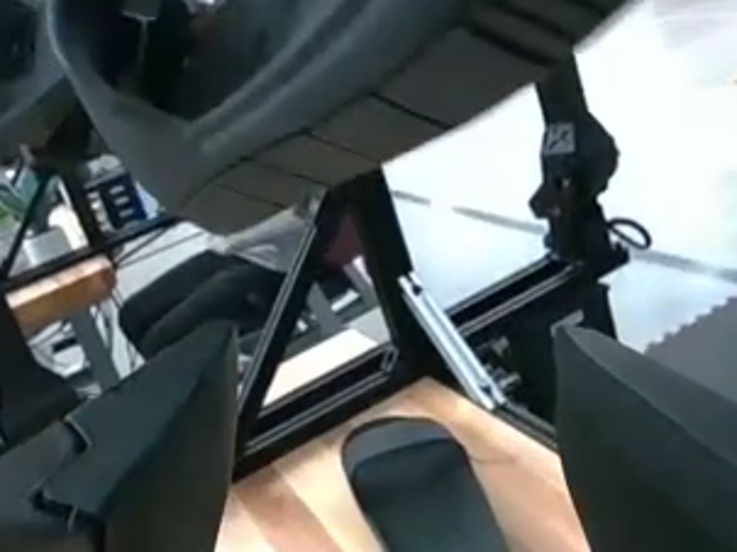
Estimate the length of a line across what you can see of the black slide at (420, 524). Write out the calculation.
Real size ≈ 8.3 cm
Endpoints: (383, 543), (484, 493)
Size in the image = √((484 − 383)² + (543 − 493)²) = 113 px
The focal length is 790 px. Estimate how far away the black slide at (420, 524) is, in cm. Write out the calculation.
Distance from the camera = focal length × real size ÷ size in the image = 790 × 8.3 ÷ 113 = 58.0 cm
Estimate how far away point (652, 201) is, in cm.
338.8
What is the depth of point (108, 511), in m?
0.061
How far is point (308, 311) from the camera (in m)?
0.814
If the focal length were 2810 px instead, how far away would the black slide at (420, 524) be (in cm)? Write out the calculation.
Distance from the camera = focal length × real size ÷ size in the image = 2810 × 8.3 ÷ 113 = 206.4 cm
